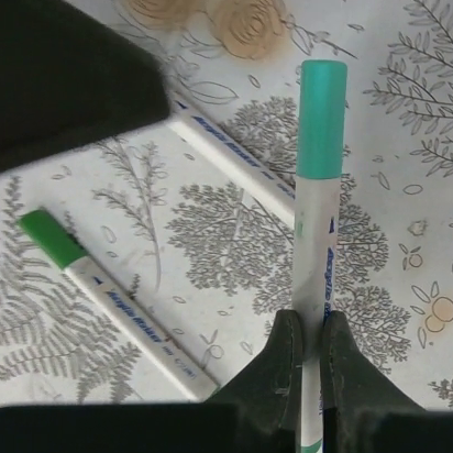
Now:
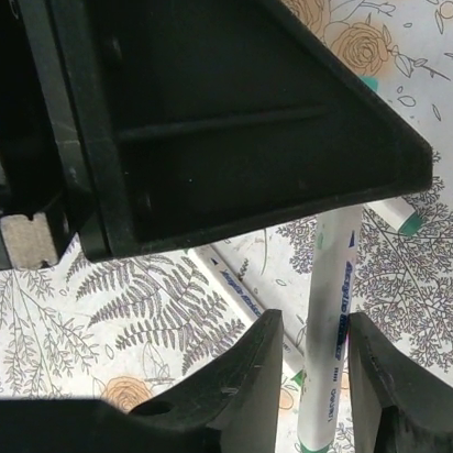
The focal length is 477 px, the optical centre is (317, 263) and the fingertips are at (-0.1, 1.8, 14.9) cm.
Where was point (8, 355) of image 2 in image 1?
out of view
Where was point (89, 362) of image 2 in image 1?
out of view
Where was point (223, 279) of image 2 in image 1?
[110, 301]
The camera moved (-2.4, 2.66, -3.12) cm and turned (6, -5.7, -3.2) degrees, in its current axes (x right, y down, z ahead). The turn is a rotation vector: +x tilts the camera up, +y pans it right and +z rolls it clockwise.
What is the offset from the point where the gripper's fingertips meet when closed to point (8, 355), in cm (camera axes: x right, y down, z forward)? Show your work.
In image 1: out of view, so can't triangulate
Depth by eye: about 30.3 cm
Right of the camera: about -19.9 cm
Down from the camera: about 5.9 cm
Offset = (right, down, depth) - fingertips = (-19.9, 5.9, 30.3) - (-0.1, 1.8, 14.9) = (-19.8, 4.1, 15.4) cm
Is that point where the fingertips would close? no
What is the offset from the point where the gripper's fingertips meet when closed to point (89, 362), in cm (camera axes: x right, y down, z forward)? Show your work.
In image 1: out of view, so can't triangulate
Depth by eye: about 28.8 cm
Right of the camera = (x - centre x) * depth / focal length = (89 - 317) * 28.8 / 477 = -13.8 cm
Down from the camera = (y - centre y) * depth / focal length = (362 - 263) * 28.8 / 477 = 6.0 cm
Offset = (right, down, depth) - fingertips = (-13.8, 6.0, 28.8) - (-0.1, 1.8, 14.9) = (-13.7, 4.2, 13.9) cm
Is that point where the fingertips would close? no
